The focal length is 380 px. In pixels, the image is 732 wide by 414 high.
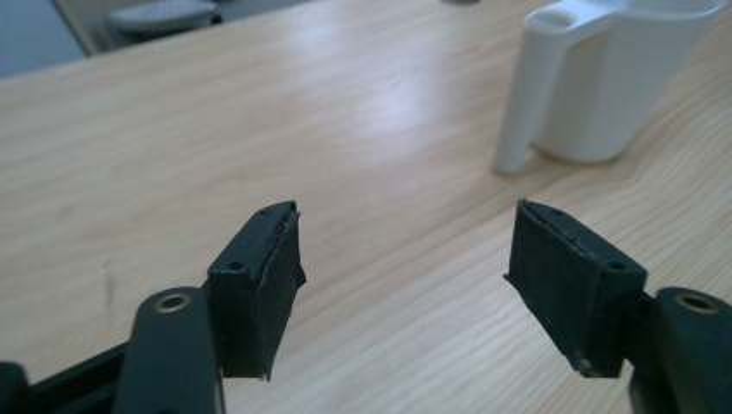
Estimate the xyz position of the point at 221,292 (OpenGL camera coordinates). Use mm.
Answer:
(-27, -16, -69)

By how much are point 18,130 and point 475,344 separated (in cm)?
36.2

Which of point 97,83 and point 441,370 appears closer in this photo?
point 441,370

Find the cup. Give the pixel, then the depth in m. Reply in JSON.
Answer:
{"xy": [596, 78], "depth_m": 0.205}

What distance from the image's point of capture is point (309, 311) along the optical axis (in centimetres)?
18.6

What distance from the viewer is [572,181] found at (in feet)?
0.781

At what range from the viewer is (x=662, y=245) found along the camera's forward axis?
0.205 metres

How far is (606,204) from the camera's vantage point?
225mm

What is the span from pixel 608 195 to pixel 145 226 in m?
0.282

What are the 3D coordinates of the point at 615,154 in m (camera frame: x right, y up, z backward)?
(0.168, 0.036, -0.251)

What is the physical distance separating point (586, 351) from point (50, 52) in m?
1.395

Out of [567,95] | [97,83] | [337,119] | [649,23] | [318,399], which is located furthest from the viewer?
[97,83]

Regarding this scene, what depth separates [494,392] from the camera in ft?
0.525

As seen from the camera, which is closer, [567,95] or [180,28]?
[567,95]

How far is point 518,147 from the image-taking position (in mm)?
228

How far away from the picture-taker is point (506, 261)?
0.659 ft

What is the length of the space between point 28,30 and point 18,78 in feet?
3.003

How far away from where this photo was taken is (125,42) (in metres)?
1.595
